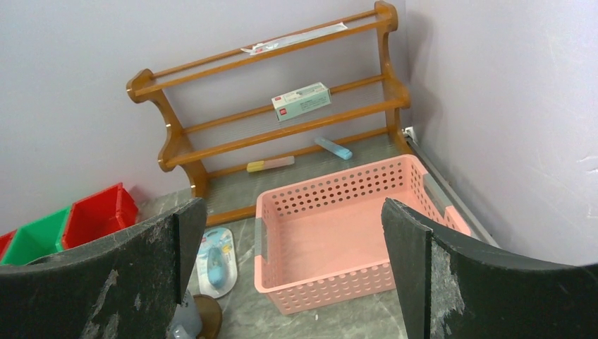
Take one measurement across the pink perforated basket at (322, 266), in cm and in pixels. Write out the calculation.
True span ~ 21.5 cm
Opposite edges: (339, 171), (372, 293)
Apparent span = sqrt((372 - 339)**2 + (293 - 171)**2) = 126 px
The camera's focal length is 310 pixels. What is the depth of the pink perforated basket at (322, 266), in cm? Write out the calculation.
Distance from the camera = focal length * true span / apparent span = 310 * 21.5 / 126 = 52.9 cm
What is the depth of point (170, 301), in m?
0.111
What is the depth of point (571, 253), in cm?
35.8
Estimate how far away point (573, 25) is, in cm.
27.9
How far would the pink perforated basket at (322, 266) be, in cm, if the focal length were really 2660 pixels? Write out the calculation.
Distance from the camera = focal length * true span / apparent span = 2660 * 21.5 / 126 = 453.9 cm
